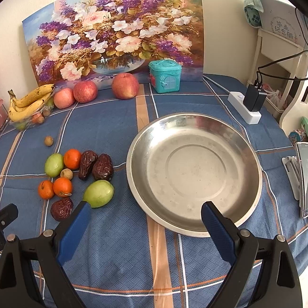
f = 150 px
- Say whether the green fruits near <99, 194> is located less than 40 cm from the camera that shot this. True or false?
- true
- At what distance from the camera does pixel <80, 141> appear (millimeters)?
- 291 mm
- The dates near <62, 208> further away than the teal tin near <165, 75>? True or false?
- false
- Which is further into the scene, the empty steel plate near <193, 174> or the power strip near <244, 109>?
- the power strip
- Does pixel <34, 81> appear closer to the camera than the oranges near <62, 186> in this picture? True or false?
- false
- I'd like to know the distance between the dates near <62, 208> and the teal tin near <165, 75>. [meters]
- 0.380 m
